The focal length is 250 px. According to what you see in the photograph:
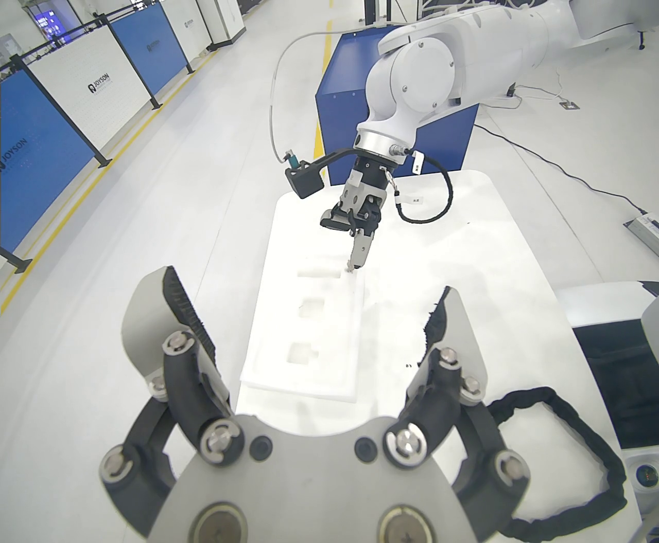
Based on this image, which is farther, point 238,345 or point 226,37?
point 226,37

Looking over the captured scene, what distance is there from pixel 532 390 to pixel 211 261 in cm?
152.5

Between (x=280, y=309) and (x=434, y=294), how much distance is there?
1.016 ft

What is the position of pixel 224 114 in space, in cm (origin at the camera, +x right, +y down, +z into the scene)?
(-104.3, -186.2, 276.4)

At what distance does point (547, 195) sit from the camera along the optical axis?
1337mm

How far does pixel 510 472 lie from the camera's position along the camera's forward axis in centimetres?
6.0

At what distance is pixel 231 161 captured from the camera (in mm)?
2131

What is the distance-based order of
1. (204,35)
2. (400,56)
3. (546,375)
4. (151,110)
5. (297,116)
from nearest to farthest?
(400,56) < (546,375) < (297,116) < (151,110) < (204,35)

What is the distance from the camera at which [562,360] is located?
14.89 inches

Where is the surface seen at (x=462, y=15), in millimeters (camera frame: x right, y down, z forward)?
(164, -291, 247)

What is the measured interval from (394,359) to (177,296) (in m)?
0.411

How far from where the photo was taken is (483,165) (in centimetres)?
156.7

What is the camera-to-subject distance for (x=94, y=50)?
2.544 metres

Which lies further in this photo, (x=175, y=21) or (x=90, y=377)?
(x=175, y=21)

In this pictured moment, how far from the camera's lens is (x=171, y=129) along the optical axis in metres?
2.857

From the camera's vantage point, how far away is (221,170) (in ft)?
6.823

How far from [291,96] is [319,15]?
3.410 meters

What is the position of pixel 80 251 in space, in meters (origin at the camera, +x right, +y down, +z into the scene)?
(-1.878, -0.200, 1.872)

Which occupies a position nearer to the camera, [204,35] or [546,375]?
[546,375]

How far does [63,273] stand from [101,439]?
4.649ft

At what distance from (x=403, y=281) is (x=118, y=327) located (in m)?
1.582

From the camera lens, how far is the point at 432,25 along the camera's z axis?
0.848ft

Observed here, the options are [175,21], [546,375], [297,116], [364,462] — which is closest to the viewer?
[364,462]
